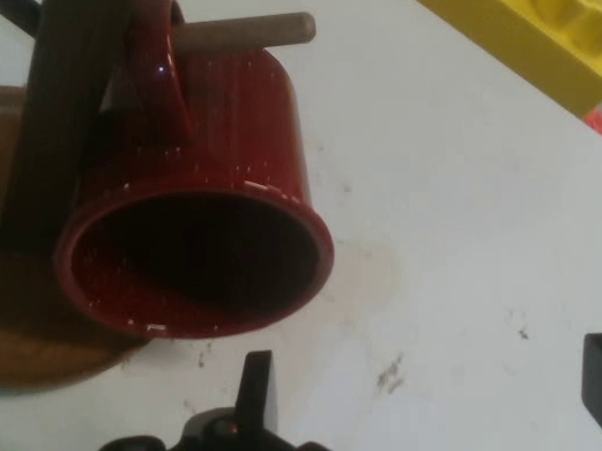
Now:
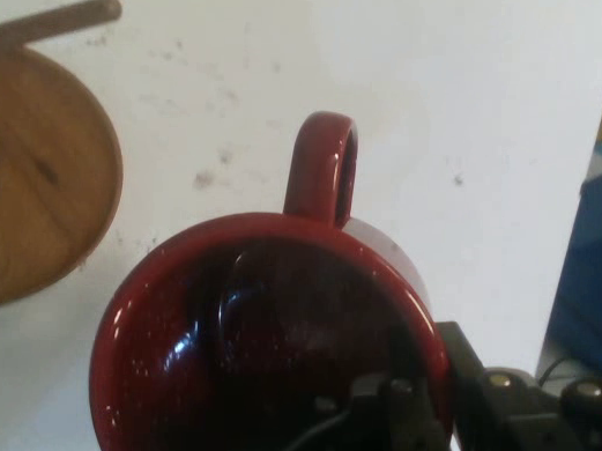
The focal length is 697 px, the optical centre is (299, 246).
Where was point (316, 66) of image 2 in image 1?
[384, 200]
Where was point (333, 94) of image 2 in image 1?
[400, 229]
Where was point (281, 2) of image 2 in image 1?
[352, 137]
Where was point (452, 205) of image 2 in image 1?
[519, 362]
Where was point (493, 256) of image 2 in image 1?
[564, 424]
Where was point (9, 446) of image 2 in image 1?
out of view
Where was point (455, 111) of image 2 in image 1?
[517, 268]
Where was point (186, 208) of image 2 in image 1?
hidden
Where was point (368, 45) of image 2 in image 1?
[432, 191]
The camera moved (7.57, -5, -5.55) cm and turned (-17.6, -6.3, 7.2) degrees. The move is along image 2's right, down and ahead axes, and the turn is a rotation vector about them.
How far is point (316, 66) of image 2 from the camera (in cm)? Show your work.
Same point in image 1: (384, 200)
Lens distortion: small
Without the rotation = (384, 200) rotated by (17.6, 6.3, -7.2) degrees = (452, -47)
Parallax in x = 452 - 316 = 136 px
Pixels from centre = 452 - 299 = 153 px
Depth = (focal length * move right - pixels from centre * move ahead) / parallax = (697 * 7.57 - 153 * (-5.55)) / 136 = (5276.29 - (-849.15)) / 136 = 6125.44 / 136 = 45.0 cm
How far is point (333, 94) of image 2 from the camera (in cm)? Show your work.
Same point in image 1: (400, 229)
Lens distortion: small
Without the rotation = (400, 229) rotated by (17.6, 6.3, -7.2) degrees = (471, -16)
Parallax in x = 471 - 333 = 138 px
Pixels from centre = 471 - 299 = 172 px
Depth = (focal length * move right - pixels from centre * move ahead) / parallax = (697 * 7.57 - 172 * (-5.55)) / 138 = (5276.29 - (-954.6)) / 138 = 6230.89 / 138 = 45.2 cm
